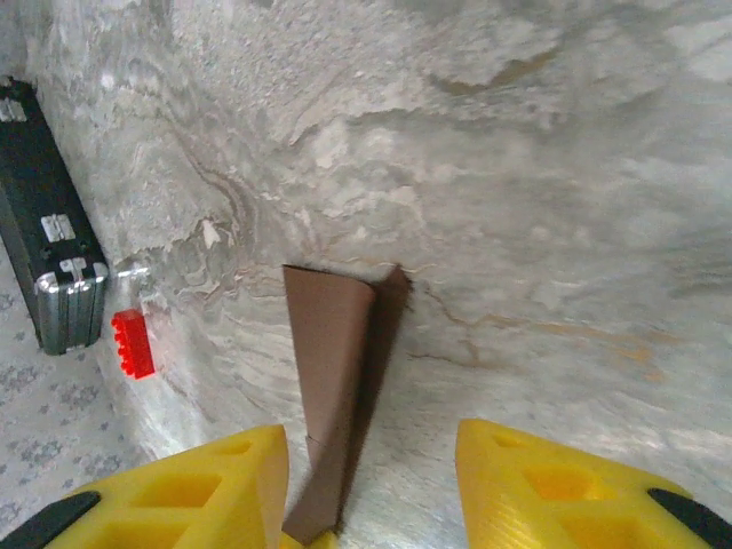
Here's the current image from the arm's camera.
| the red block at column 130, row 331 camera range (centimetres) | 43.0 |
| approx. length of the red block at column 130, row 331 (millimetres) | 69 |
